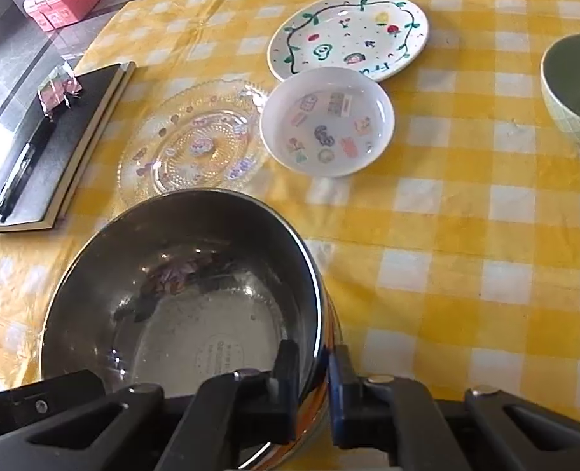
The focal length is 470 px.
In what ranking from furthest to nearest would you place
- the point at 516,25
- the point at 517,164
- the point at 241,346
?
the point at 516,25 > the point at 517,164 > the point at 241,346

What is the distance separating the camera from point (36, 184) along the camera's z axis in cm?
41.8

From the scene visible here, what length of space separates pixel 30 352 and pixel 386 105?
1.130ft

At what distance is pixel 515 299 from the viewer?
25.1cm

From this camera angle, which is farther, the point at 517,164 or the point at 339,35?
the point at 339,35

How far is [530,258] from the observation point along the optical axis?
10.24 inches

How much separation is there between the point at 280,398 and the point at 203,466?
3.5 cm

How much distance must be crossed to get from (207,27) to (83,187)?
227mm

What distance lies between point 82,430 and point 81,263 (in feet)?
0.411

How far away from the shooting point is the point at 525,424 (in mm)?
74

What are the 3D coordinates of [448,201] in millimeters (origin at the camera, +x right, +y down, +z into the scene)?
(102, -22, 297)

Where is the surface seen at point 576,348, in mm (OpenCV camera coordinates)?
(158, 63, 225)

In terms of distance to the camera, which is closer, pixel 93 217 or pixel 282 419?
pixel 282 419

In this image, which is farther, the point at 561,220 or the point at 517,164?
the point at 517,164

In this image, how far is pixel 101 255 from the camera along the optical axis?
0.192 metres

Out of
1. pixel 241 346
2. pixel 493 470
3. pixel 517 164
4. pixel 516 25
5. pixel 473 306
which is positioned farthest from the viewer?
pixel 516 25

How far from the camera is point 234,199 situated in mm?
181

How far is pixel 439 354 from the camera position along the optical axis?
25.2 cm

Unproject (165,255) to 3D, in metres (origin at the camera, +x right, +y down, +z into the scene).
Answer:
(-0.054, 0.009, 0.200)

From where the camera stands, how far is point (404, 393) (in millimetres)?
91

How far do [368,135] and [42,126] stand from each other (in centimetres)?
35.3

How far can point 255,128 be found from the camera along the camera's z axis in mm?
382

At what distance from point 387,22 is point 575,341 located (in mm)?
315
